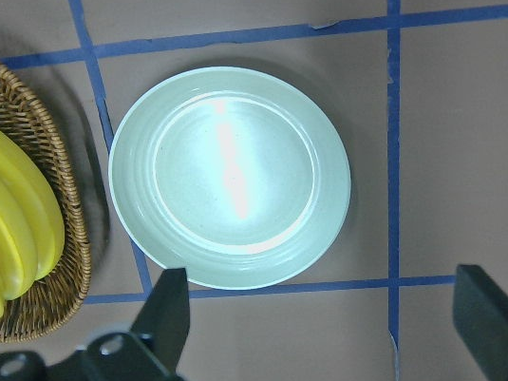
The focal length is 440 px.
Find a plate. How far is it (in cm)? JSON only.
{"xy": [229, 175], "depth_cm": 37.8}
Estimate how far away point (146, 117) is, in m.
0.35
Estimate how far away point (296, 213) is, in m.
0.39
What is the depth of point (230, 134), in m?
0.36
